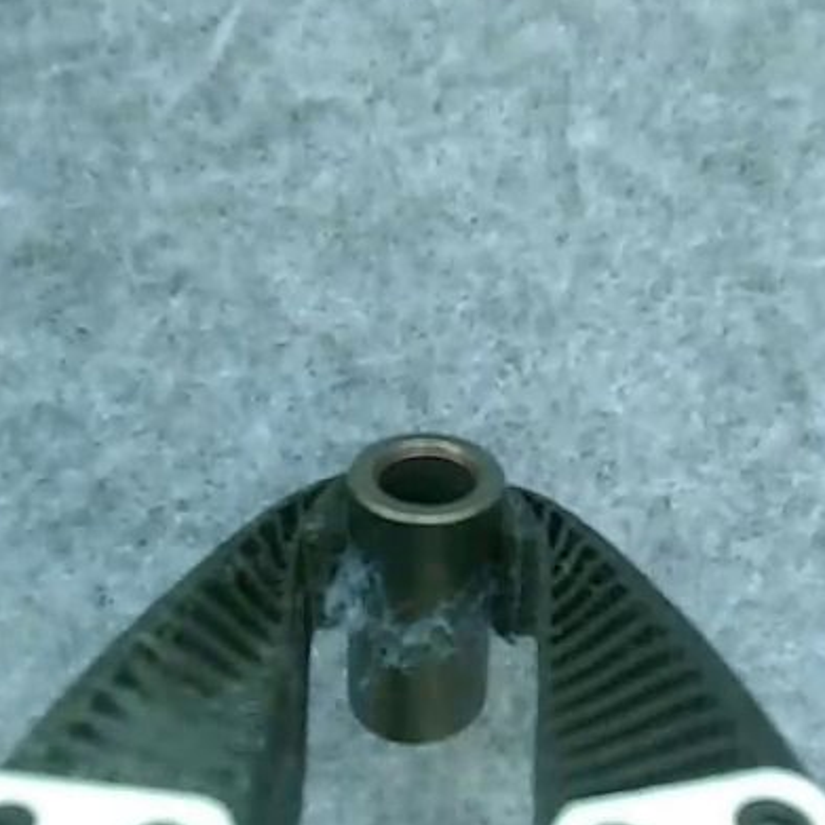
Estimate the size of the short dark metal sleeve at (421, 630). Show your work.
Real size ~ 3.8 cm
Edge pixels: (419, 742), (426, 436)
Size in the image = sqrt((426 - 419)**2 + (742 - 436)**2) = 306 px
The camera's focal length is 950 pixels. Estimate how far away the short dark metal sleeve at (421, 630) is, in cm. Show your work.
Distance = focal length * real size / size in the image = 950 * 3.8 / 306 = 11.8 cm
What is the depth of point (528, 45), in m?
0.14
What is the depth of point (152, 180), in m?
0.15
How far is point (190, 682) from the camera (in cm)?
8.8
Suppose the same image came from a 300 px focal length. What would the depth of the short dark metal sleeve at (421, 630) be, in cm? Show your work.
Distance = focal length * real size / size in the image = 300 * 3.8 / 306 = 3.7 cm
